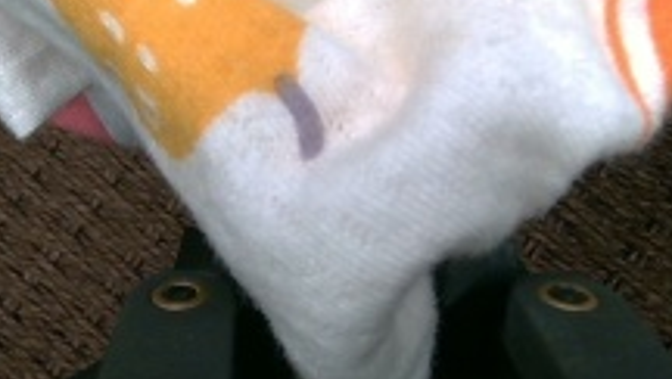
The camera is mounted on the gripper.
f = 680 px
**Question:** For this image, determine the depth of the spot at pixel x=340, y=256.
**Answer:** 2.4 in

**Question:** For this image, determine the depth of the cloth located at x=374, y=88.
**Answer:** 2.6 in

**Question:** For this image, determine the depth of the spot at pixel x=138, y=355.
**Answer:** 2.6 in

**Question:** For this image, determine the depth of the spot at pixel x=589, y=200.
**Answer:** 8.7 in

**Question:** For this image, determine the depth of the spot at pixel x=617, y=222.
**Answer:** 8.7 in

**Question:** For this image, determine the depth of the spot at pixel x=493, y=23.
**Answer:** 2.5 in

